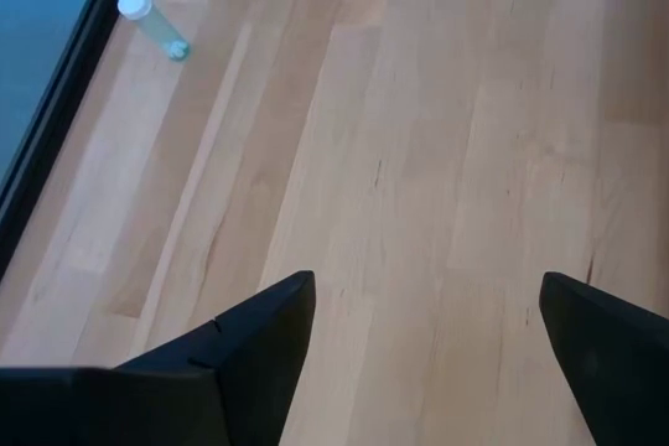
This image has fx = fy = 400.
- Suppose the picture is rotated 360 degrees. Which side of the gripper would the small white-capped bottle at (176,43) then be on, right or left?
- Left
- To back off from the small white-capped bottle at (176,43), should the gripper head left or right in the camera's view?
- Right
